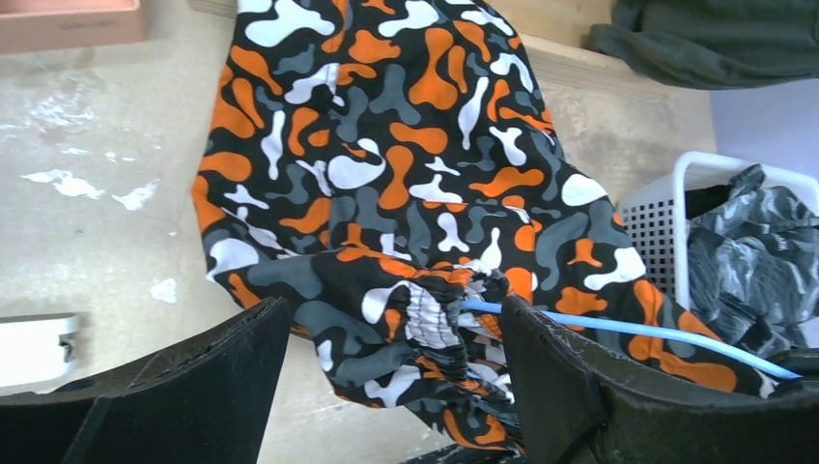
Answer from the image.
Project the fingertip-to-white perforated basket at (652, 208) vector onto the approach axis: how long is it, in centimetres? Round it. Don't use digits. twenty-five centimetres
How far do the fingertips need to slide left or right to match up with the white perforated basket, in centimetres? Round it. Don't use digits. right by twenty-seven centimetres
